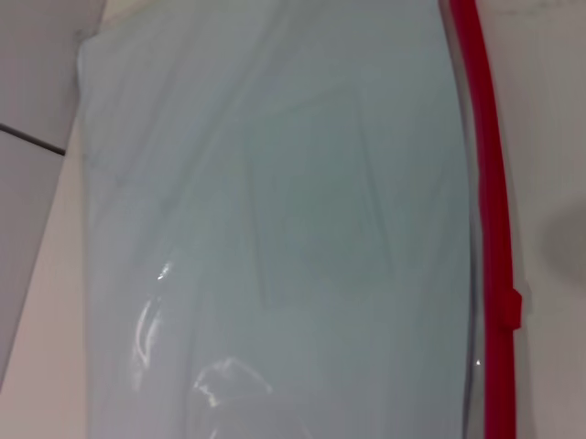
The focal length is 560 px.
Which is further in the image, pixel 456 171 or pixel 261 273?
pixel 261 273

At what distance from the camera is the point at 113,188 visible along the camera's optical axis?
311mm

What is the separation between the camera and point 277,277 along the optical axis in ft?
0.797

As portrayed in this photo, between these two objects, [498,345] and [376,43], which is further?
[376,43]

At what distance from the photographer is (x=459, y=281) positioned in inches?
7.94

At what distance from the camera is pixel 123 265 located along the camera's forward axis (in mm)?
293

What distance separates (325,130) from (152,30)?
0.465 feet

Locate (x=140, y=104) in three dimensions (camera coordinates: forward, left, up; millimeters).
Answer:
(316, 82, 66)

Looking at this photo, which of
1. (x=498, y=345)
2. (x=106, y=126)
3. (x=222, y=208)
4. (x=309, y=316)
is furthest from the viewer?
(x=106, y=126)

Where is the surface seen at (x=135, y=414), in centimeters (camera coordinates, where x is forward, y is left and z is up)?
(26.6, 7.2, -9.1)

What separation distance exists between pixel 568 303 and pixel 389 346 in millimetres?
62

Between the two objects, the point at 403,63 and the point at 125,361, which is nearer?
the point at 403,63

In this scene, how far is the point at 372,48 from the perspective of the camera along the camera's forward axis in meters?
0.246

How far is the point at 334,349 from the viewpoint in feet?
0.727

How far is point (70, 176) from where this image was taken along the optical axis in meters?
0.332

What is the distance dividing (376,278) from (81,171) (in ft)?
0.644

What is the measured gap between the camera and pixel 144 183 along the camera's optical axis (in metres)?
0.299

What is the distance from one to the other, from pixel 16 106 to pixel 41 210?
0.060 m

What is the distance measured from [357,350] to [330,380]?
0.054 feet

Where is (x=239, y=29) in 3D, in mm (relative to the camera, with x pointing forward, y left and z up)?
(291, 25, 100)

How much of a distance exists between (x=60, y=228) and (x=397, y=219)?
0.204 meters

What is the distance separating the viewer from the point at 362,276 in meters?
0.223

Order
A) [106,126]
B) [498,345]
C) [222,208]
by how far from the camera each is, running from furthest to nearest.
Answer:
[106,126] > [222,208] > [498,345]
